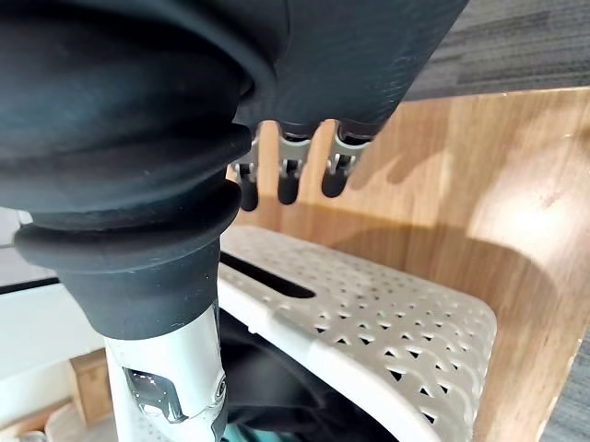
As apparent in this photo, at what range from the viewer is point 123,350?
7.2 centimetres

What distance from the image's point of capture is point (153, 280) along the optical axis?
0.061m

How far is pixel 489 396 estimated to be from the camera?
0.753 feet

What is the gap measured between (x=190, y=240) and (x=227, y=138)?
0.071 ft

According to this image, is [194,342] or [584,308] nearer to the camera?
[194,342]

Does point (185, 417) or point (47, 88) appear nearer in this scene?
point (47, 88)

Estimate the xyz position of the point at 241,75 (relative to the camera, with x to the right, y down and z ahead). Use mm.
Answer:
(-8, -29, 51)

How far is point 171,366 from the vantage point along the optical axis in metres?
0.076

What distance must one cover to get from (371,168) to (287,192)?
0.146 meters

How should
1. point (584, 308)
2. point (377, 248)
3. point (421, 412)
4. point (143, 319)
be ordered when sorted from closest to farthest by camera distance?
point (143, 319) → point (421, 412) → point (584, 308) → point (377, 248)

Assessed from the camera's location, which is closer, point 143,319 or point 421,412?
point 143,319

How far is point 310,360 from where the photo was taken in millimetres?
124

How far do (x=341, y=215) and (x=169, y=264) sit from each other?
0.262 metres

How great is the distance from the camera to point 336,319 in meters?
0.145

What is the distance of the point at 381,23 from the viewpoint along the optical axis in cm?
5.1

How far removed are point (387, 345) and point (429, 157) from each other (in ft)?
0.580

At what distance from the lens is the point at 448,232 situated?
239mm

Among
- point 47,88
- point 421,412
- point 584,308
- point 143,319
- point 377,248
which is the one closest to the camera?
point 47,88

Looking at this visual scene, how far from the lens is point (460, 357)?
0.459ft

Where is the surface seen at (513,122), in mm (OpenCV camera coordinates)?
(160, -79, 196)

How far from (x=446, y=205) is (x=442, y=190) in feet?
0.046

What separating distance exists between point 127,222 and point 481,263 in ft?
0.839

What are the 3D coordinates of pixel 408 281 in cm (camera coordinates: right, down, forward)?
(9.2, 3.6, 21.1)
